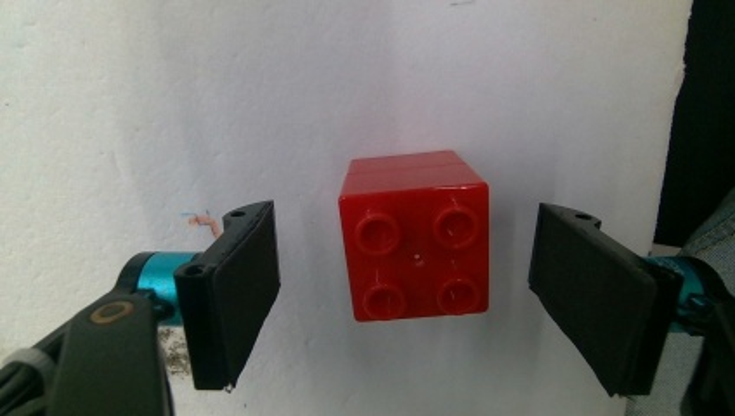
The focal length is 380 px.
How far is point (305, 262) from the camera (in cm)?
12.5
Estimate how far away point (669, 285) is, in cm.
6.4
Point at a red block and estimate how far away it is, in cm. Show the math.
Location: (415, 196)
Edges: (344, 240), (487, 230)
Apparent size = sqrt((487 - 344)^2 + (240 - 230)^2) = 143 px
Actual size: about 3.0 cm
Depth = focal length * actual size / apparent size = 380 * 3.0 / 143 = 8.0 cm
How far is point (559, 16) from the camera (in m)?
0.104
